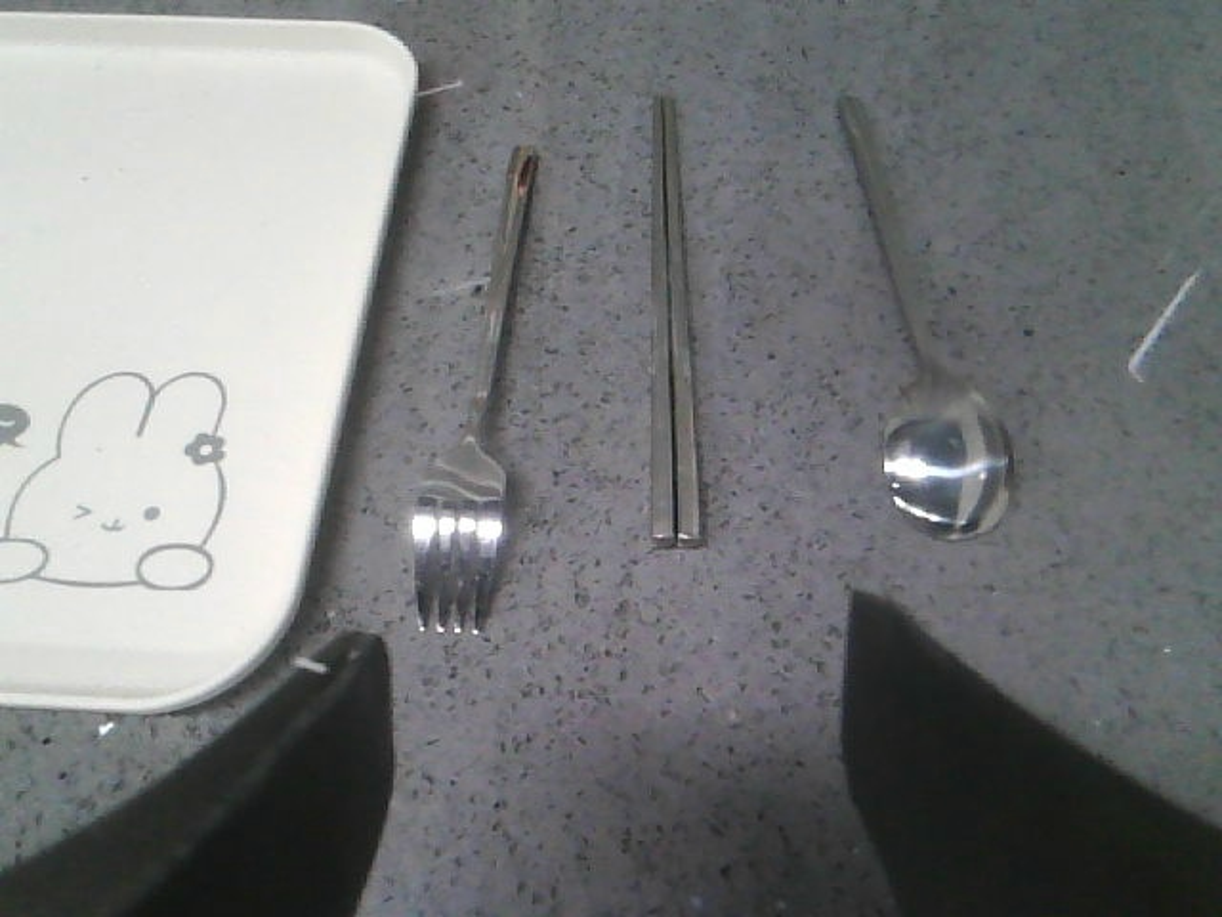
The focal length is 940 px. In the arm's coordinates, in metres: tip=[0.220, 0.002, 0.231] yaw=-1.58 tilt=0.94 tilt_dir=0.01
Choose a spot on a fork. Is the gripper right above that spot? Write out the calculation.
Fork: pixel (461, 501)
Going straight down, the gripper lands at: (648, 865)
Gap right in the image ~ -0.049 m
Gap up in the image ~ 0.094 m
Image right, in the arm's axes = (cos(yaw), sin(yaw)) = (cos(-1.58), sin(-1.58)) = (-0.009, -1.000)
Image up, in the arm's axes = (-sin(yaw), cos(yaw)) = (1.000, -0.009)
Move = gap right * image right + gap up * image up = -0.049 * (-0.009, -1.000) + 0.094 * (1.000, -0.009) = (0.094, 0.048) m
New position = tip + move = (0.220, 0.002) + (0.094, 0.048) = (0.314, 0.050) m
Length of the move = sqrt(0.094**2 + 0.048**2) = 0.106 m
Lined up (within 0.02 m)? 0.106 >= 0.02, so no
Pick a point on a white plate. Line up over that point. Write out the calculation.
White plate: pixel (201, 167)
Going straight down, the gripper lands at: (648, 865)
Gap right in the image ~ -0.153 m
Gap up in the image ~ 0.233 m
Image right, in the arm's axes = (cos(yaw), sin(yaw)) = (cos(-1.58), sin(-1.58)) = (-0.009, -1.000)
Image up, in the arm's axes = (-sin(yaw), cos(yaw)) = (1.000, -0.009)
Move = gap right * image right + gap up * image up = -0.153 * (-0.009, -1.000) + 0.233 * (1.000, -0.009) = (0.234, 0.151) m
New position = tip + move = (0.220, 0.002) + (0.234, 0.151) = (0.454, 0.153) m
Length of the move = sqrt(0.234**2 + 0.151**2) = 0.278 m
Already lined up (within 0.02 m)? 0.278 >= 0.02, so no
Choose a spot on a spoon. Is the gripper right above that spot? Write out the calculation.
Spoon: pixel (948, 453)
Going straight down, the gripper lands at: (648, 865)
Gap right in the image ~ 0.092 m
Gap up in the image ~ 0.110 m
Image right, in the arm's axes = (cos(yaw), sin(yaw)) = (cos(-1.58), sin(-1.58)) = (-0.009, -1.000)
Image up, in the arm's axes = (-sin(yaw), cos(yaw)) = (1.000, -0.009)
Move = gap right * image right + gap up * image up = 0.092 * (-0.009, -1.000) + 0.110 * (1.000, -0.009) = (0.109, -0.093) m
New position = tip + move = (0.220, 0.002) + (0.109, -0.093) = (0.329, -0.091) m
Length of the move = sqrt(0.109**2 + (-0.093)**2) = 0.143 m
Lined up (within 0.02 m)? 0.143 >= 0.02, so no
